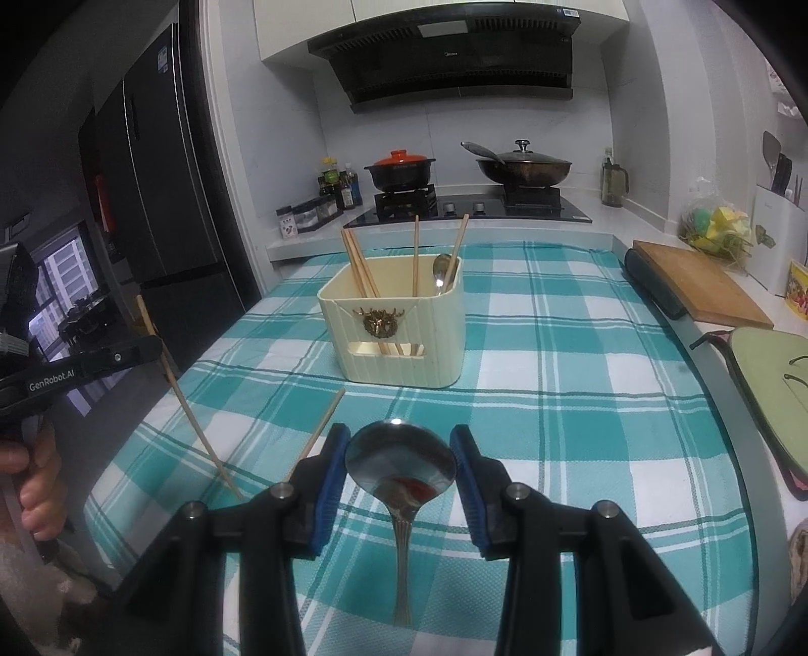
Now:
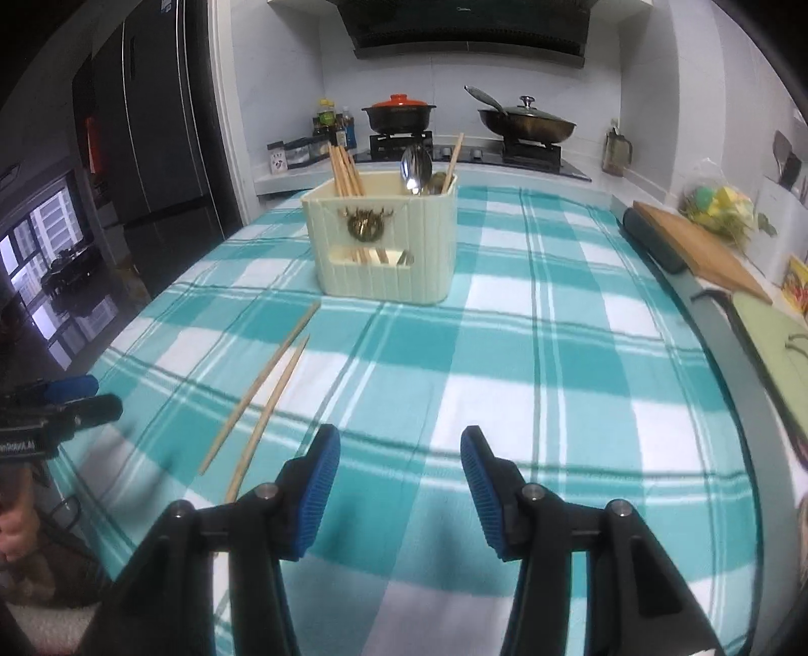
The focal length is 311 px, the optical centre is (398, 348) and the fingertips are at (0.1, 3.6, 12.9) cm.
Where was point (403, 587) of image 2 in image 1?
[428, 637]
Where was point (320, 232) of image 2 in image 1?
[339, 329]
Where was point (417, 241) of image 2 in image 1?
[428, 335]
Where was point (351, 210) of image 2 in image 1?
[366, 310]
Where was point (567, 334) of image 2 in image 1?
[571, 404]
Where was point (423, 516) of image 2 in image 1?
[444, 579]
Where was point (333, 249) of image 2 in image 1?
[352, 344]
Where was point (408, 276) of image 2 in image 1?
[422, 365]
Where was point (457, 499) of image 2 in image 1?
[473, 564]
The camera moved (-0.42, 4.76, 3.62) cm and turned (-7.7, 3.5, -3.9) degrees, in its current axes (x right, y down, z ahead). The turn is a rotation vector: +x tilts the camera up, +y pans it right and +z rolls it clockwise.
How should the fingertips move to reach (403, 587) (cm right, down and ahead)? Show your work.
Match in image 1: (428, 637)
Lens distortion: too large to triangulate
Depth ≈ 14.3 cm
Right of the camera ≈ 0.3 cm
Down from the camera ≈ 14.0 cm
Offset = (right, down, depth) - fingertips = (0.3, 14.0, 14.3) - (0.1, 3.6, 12.9) = (0.2, 10.4, 1.4) cm
Would the fingertips close on that exact spot? no
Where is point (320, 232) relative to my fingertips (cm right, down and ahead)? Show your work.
Match in image 1: (339, 329)
Lens distortion: too large to triangulate
Depth ≈ 30.6 cm
Right of the camera ≈ -8.2 cm
Down from the camera ≈ -12.3 cm
Offset = (right, down, depth) - fingertips = (-8.2, -12.3, 30.6) - (0.1, 3.6, 12.9) = (-8.3, -15.9, 17.7) cm
Would the fingertips close on that exact spot? no
